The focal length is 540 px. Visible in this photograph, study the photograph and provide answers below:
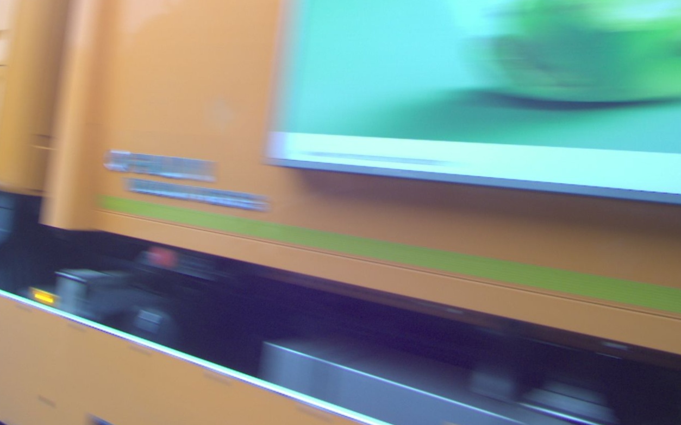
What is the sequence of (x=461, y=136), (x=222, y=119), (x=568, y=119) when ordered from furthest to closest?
1. (x=222, y=119)
2. (x=461, y=136)
3. (x=568, y=119)

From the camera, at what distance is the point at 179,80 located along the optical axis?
175 cm

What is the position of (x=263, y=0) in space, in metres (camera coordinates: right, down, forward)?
(-0.22, -0.58, 1.51)

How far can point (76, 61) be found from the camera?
2089 mm

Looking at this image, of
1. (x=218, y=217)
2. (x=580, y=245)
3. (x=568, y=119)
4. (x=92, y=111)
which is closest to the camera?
(x=580, y=245)

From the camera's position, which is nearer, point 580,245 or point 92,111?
point 580,245

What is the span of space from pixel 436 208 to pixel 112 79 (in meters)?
1.60

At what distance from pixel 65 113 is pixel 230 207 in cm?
93

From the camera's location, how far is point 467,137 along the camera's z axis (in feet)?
4.47

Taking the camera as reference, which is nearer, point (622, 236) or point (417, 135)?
point (622, 236)

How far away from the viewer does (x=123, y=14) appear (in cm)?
217

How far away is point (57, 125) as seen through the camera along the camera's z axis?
6.81ft

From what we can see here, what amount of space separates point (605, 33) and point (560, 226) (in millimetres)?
447

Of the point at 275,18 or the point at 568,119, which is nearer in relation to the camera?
the point at 568,119

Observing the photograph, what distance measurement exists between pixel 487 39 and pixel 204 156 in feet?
3.12

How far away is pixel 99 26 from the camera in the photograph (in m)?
2.11

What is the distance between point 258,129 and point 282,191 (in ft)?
0.62

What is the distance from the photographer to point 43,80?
6.98 ft

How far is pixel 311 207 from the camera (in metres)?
1.43

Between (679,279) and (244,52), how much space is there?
1253 mm

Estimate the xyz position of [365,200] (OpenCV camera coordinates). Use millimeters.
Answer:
(58, -28, 1291)

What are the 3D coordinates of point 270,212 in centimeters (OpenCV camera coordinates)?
(-20, 0, 151)

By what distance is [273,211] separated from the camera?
1.51m
